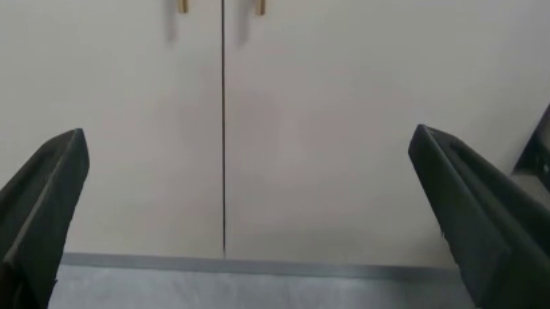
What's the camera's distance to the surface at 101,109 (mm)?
approx. 558mm
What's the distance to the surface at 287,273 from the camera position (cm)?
approx. 89.8cm
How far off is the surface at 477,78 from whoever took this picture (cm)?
approx. 56.9cm
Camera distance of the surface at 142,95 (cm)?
approx. 55.1cm
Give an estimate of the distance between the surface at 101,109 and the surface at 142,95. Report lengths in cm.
approx. 6.2cm
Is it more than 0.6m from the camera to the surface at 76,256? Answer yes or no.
yes
